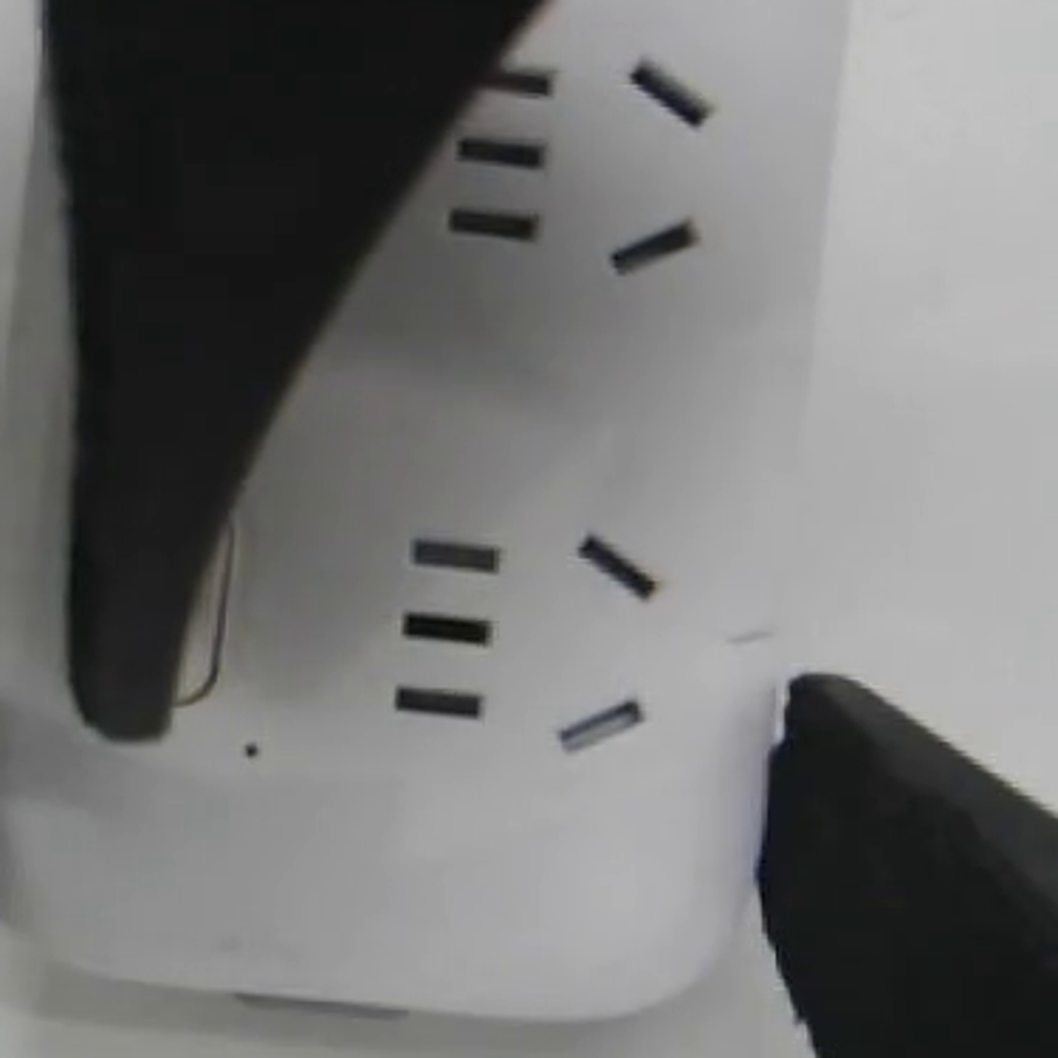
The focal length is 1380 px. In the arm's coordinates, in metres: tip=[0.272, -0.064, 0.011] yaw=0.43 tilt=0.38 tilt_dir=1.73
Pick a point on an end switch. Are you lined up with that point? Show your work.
End switch: pixel (215, 641)
Going straight down, the gripper lands at: (378, 832)
Gap right in the picture ≈ -0.014 m
Gap up in the picture ≈ 0.017 m
Picture right, in the arm's axes = (cos(yaw), sin(yaw)) = (cos(0.43), sin(0.43)) = (0.909, 0.417)
Picture up, in the arm's axes = (-sin(yaw), cos(yaw)) = (-0.417, 0.909)
Move = gap right · picture right + gap up · picture up = -0.014 · (0.909, 0.417) + 0.017 · (-0.417, 0.909) = (-0.020, 0.010) m
Goal = tip + move = (0.272, -0.064) + (-0.020, 0.010) = (0.252, -0.054) m
Distance to move = √((-0.020)² + 0.010²) = 0.022 m
Lined up (within 0.02 m)? 0.022 ≥ 0.02, so no
